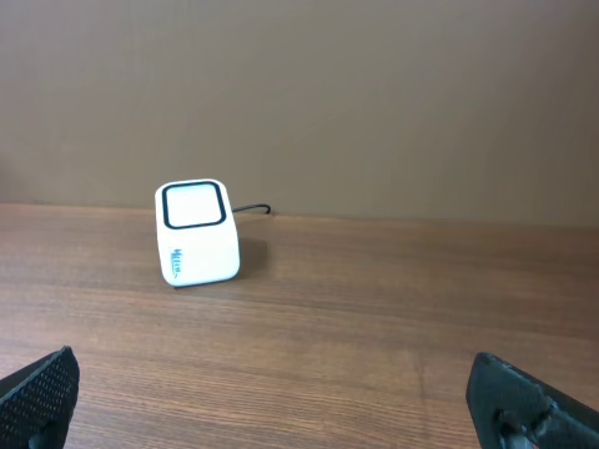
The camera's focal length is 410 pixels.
Depth of the white scanner at pixel column 200, row 235 from the viewer (m)?
0.46 m
The point at column 227, row 75: less than 0.9 m from camera?
yes
From the camera, how far is the point at column 419, row 388 (m)?
0.34 m
Estimate the distance between the camera and the point at column 0, row 302. In m, please.
0.43 m
What distance is there between the point at column 384, row 256 and the white scanner at pixel column 200, row 235 (m)?
0.24 m
Need depth of the point at column 384, row 256 from the camera. In m, please.
0.54 m
If I'm looking through this camera, how far away is the point at column 363, row 314 (m)?
0.43 m
